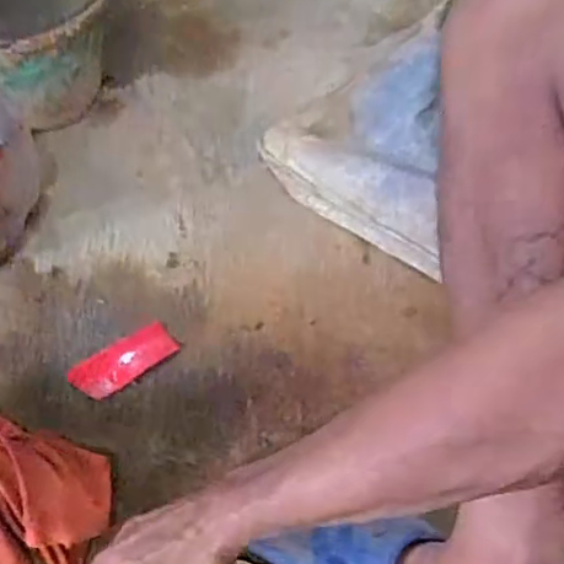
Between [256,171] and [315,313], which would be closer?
[315,313]

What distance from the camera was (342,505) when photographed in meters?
0.407

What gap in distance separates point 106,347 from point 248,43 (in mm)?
565

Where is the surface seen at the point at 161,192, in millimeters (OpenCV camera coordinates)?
(-144, -107, 855)

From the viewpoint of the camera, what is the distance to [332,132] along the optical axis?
35.54 inches

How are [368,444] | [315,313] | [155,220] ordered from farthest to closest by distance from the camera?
[155,220] > [315,313] > [368,444]

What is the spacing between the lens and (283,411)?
0.672m

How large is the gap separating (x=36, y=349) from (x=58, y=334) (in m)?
0.027

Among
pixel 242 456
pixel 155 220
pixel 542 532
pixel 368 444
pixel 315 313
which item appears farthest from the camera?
pixel 155 220

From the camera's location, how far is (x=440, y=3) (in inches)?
42.32

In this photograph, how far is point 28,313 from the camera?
73.7cm

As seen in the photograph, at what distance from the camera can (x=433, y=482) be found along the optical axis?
388 millimetres

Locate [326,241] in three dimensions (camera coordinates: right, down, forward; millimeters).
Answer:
(46, -44, 816)

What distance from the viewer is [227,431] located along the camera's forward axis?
66.1 cm

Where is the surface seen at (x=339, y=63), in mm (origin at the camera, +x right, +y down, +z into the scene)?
(73, -293, 1014)

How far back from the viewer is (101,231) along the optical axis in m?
0.812

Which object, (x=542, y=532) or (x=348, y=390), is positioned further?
(x=348, y=390)

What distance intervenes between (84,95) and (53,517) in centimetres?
56.2

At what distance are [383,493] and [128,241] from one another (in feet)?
1.608

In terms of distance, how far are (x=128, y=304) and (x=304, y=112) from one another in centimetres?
35.2

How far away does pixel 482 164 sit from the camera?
1.329 feet

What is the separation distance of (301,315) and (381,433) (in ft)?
1.186
